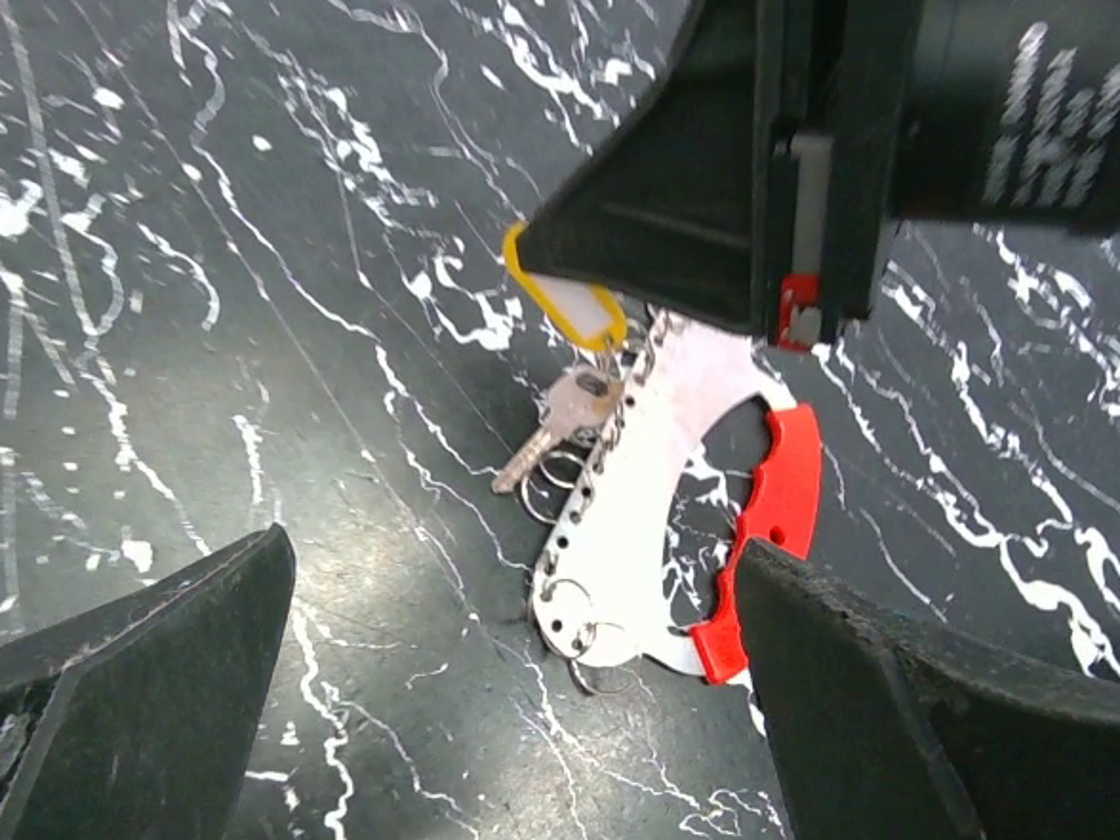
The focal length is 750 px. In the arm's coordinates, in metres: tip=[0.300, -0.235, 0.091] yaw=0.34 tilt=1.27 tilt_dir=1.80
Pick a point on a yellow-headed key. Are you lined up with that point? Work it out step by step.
Yellow-headed key: pixel (560, 305)
Going straight down, the gripper lands at: (416, 621)
Error right in the picture ≈ 0.031 m
Error up in the picture ≈ 0.094 m
Picture right, in the arm's axes = (cos(yaw), sin(yaw)) = (cos(0.34), sin(0.34)) = (0.943, 0.333)
Picture up, in the arm's axes = (-sin(yaw), cos(yaw)) = (-0.333, 0.943)
Move = error right × picture right + error up × picture up = 0.031 × (0.943, 0.333) + 0.094 × (-0.333, 0.943) = (-0.002, 0.099) m
Goal = tip + move = (0.300, -0.235) + (-0.002, 0.099) = (0.298, -0.136) m
Distance to move = √((-0.002)² + 0.099²) = 0.099 m
Lined up (within 0.02 m)? 0.099 ≥ 0.02, so no
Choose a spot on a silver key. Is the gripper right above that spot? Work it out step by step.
Silver key: pixel (566, 423)
Going straight down, the gripper lands at: (416, 621)
Error right in the picture ≈ 0.048 m
Error up in the picture ≈ 0.071 m
Picture right, in the arm's axes = (cos(yaw), sin(yaw)) = (cos(0.34), sin(0.34)) = (0.943, 0.333)
Picture up, in the arm's axes = (-sin(yaw), cos(yaw)) = (-0.333, 0.943)
Move = error right × picture right + error up × picture up = 0.048 × (0.943, 0.333) + 0.071 × (-0.333, 0.943) = (0.022, 0.083) m
Goal = tip + move = (0.300, -0.235) + (0.022, 0.083) = (0.322, -0.152) m
Distance to move = √(0.022² + 0.083²) = 0.086 m
Lined up (within 0.02 m)? 0.086 ≥ 0.02, so no
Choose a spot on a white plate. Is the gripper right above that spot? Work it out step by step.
White plate: pixel (656, 500)
Going straight down, the gripper lands at: (416, 621)
Error right in the picture ≈ 0.082 m
Error up in the picture ≈ 0.048 m
Picture right, in the arm's axes = (cos(yaw), sin(yaw)) = (cos(0.34), sin(0.34)) = (0.943, 0.333)
Picture up, in the arm's axes = (-sin(yaw), cos(yaw)) = (-0.333, 0.943)
Move = error right × picture right + error up × picture up = 0.082 × (0.943, 0.333) + 0.048 × (-0.333, 0.943) = (0.061, 0.073) m
Goal = tip + move = (0.300, -0.235) + (0.061, 0.073) = (0.361, -0.162) m
Distance to move = √(0.061² + 0.073²) = 0.095 m
Lined up (within 0.02 m)? 0.095 ≥ 0.02, so no
